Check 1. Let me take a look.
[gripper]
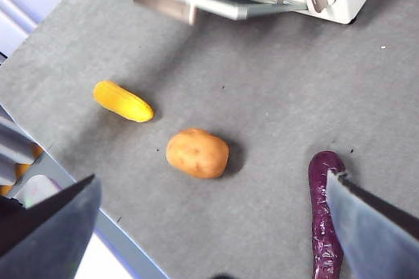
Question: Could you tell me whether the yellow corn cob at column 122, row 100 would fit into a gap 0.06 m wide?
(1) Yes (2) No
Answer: 1

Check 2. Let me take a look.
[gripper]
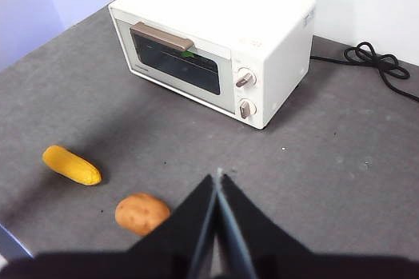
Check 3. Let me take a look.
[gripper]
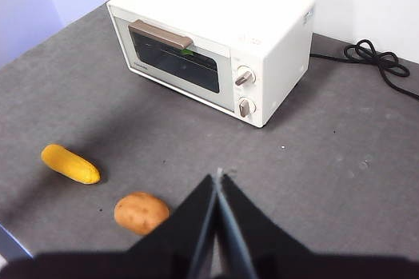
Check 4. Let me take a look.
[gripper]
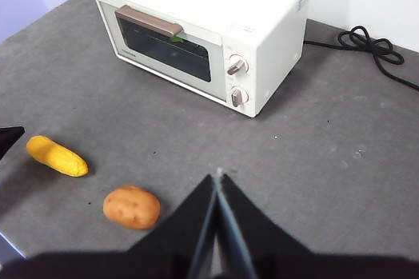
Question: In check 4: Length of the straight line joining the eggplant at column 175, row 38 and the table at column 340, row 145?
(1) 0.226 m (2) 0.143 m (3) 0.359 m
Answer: 3

